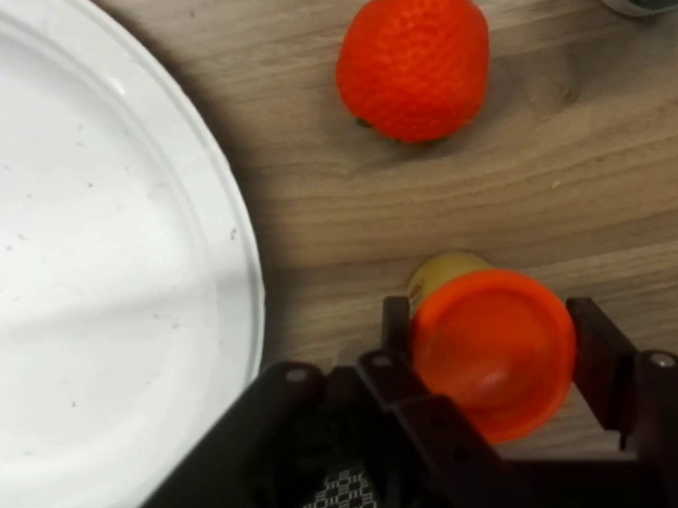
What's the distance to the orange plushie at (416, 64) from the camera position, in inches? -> Depth: 5.7 in.
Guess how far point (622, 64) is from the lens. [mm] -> It's roughly 183 mm from the lens.
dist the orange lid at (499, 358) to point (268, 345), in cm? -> Estimated: 9.5 cm.
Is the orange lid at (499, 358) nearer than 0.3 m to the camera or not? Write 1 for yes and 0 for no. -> 1
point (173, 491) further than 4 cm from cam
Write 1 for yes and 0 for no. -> 1
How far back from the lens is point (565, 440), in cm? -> Maybe 22.1 cm.
